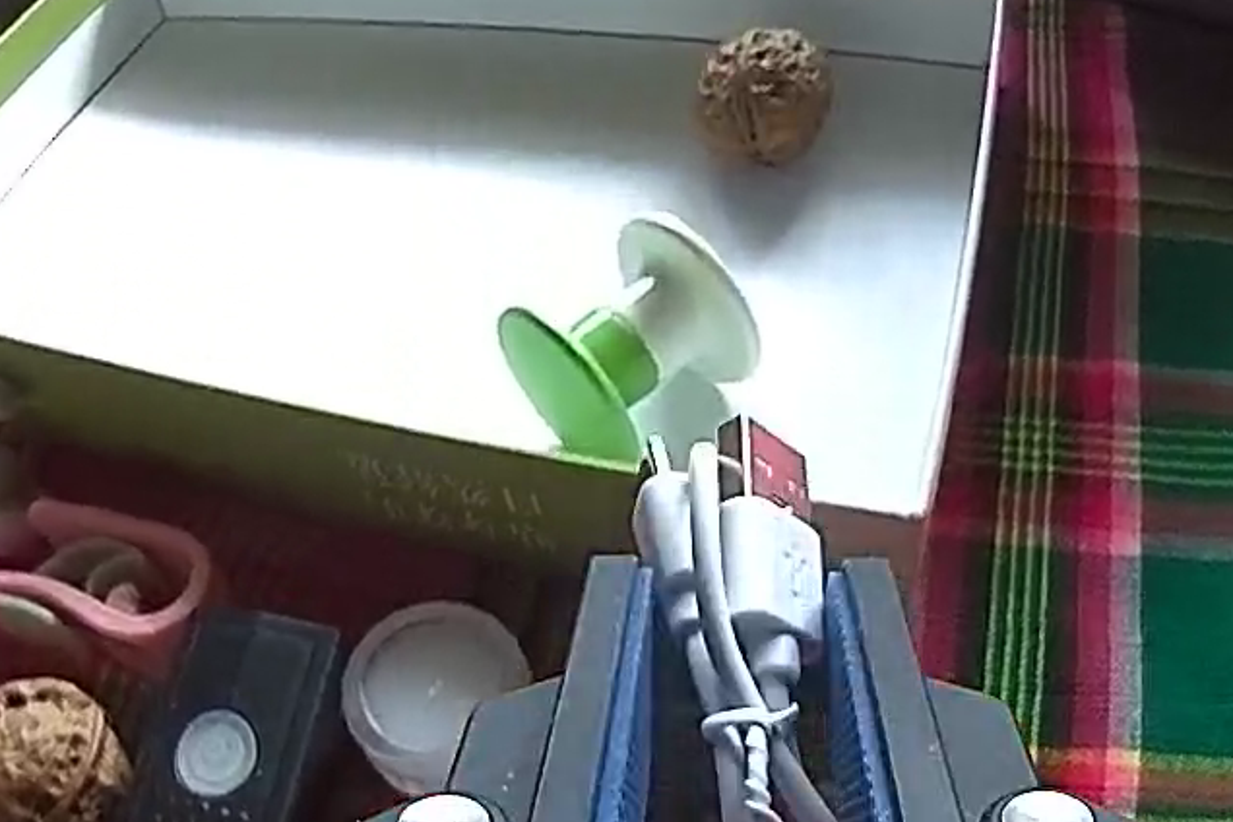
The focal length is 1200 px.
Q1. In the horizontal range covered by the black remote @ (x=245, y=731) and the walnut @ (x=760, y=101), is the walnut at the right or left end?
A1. Right

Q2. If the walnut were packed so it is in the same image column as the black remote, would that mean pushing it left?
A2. Yes

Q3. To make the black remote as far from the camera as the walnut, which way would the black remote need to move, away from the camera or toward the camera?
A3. Away from the camera

